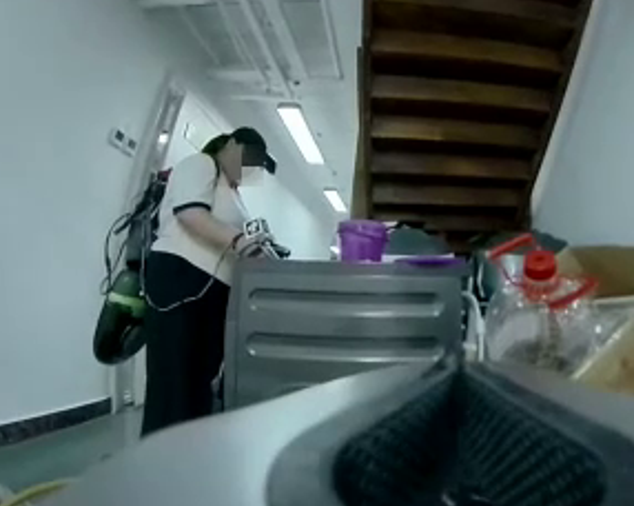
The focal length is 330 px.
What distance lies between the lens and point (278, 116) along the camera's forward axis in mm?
3326

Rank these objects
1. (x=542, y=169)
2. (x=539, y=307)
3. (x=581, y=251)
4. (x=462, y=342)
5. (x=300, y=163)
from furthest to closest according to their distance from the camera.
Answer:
(x=300, y=163) → (x=542, y=169) → (x=581, y=251) → (x=462, y=342) → (x=539, y=307)

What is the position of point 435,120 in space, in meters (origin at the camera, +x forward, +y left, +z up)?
(1.968, -0.733, 0.864)

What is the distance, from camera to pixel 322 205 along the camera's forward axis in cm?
503.0

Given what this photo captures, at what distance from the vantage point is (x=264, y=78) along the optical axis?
2471mm

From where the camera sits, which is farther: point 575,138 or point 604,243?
point 575,138

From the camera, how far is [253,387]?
737 mm

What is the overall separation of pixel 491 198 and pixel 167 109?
2424 millimetres

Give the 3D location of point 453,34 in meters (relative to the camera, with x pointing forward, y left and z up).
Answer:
(1.523, -0.689, 1.243)

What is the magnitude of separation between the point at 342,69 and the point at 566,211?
6.336 ft

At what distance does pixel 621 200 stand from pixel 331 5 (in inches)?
77.22

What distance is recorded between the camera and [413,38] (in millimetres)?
1573

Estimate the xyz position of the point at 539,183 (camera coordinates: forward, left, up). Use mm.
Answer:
(2116, -1675, 511)

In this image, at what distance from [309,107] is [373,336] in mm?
2973

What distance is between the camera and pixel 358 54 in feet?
6.796

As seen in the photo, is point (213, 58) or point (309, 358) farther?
point (213, 58)

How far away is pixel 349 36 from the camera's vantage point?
1.914 meters

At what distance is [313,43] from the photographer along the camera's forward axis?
226.0 cm

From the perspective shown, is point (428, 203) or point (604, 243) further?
point (428, 203)

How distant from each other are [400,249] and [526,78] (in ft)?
4.575

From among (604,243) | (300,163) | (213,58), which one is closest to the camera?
(604,243)

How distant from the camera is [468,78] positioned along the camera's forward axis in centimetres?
169.9

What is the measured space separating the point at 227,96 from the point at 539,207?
9.072 ft
